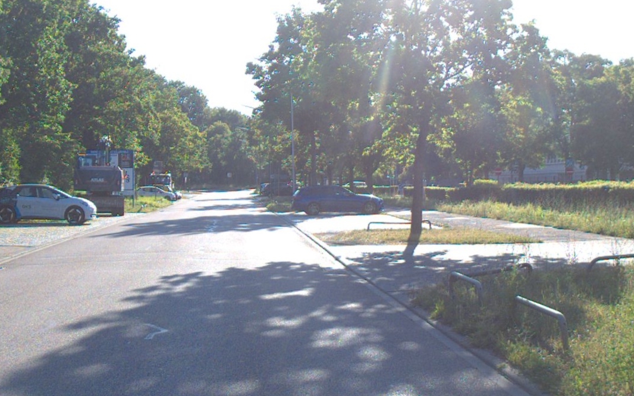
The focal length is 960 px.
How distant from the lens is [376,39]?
83.1ft

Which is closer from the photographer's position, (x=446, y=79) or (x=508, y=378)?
(x=508, y=378)

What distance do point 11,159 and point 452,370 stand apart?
49128mm

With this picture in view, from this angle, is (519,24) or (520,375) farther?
(519,24)

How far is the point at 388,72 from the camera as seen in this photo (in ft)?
82.7

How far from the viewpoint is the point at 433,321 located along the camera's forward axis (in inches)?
437

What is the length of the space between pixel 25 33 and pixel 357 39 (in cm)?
3392

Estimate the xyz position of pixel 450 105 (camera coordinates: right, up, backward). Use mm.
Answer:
(3451, 2298, -25206)

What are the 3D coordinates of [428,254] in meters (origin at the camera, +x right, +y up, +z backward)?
(2.41, -1.17, -21.11)

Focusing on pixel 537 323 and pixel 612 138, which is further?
pixel 612 138

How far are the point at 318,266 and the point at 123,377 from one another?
11.8 meters

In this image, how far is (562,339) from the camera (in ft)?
28.6

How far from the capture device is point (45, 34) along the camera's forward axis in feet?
197

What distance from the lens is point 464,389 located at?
737 cm

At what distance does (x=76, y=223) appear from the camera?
38542mm

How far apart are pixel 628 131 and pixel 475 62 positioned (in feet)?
166

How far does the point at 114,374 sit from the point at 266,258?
13195 mm

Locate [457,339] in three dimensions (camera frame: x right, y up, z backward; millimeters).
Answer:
(1413, -1371, -9897)

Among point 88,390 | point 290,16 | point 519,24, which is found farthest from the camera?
point 290,16

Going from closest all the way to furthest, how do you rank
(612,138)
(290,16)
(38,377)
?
(38,377)
(290,16)
(612,138)

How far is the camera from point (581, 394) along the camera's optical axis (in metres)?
6.76

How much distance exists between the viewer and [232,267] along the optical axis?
18351mm

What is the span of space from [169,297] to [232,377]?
566 cm
